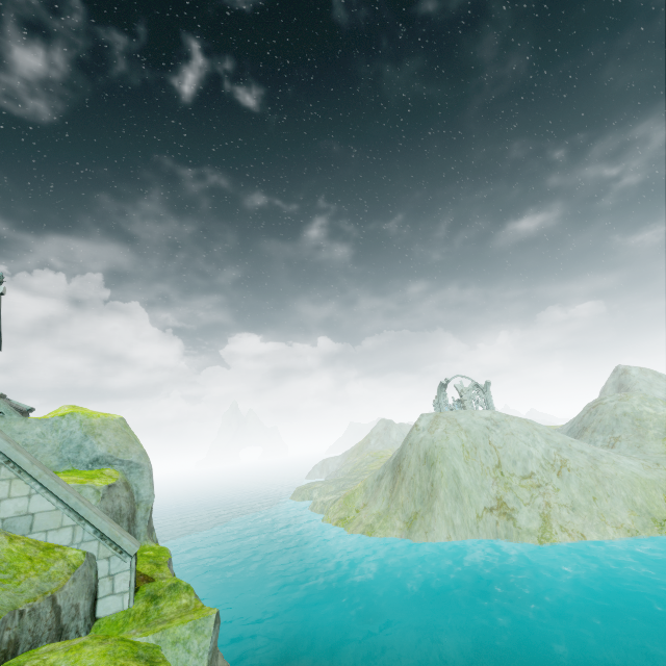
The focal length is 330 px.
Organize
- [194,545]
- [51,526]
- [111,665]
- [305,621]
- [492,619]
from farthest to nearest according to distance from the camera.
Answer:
[194,545] → [305,621] → [492,619] → [51,526] → [111,665]

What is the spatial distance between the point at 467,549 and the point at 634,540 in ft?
30.0

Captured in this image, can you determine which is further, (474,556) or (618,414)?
(618,414)

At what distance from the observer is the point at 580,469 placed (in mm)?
22516

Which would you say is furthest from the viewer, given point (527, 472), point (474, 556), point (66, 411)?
point (527, 472)

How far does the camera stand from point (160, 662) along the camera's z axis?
529cm

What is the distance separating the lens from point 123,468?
11.5m

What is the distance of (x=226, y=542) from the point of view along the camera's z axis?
41062 millimetres

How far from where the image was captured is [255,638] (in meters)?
20.2

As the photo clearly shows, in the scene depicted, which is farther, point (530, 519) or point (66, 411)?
point (530, 519)

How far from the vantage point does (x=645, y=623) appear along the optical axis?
1516 cm

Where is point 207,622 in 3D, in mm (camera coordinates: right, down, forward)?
(-2664, 6157, 7074)

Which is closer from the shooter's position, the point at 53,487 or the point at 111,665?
the point at 111,665

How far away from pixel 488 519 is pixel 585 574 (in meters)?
5.66

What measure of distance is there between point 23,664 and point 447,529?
2390 centimetres

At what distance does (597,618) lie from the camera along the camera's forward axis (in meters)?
15.9

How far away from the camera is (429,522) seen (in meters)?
24.1

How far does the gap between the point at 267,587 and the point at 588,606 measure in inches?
810

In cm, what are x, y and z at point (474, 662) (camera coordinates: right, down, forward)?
(682, 1593, 1611)

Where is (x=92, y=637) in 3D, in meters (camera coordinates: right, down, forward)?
(-3.97, 5.01, 5.48)

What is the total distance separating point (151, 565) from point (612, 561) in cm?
2268

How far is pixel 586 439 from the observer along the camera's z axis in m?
29.2

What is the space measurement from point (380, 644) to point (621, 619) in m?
11.7
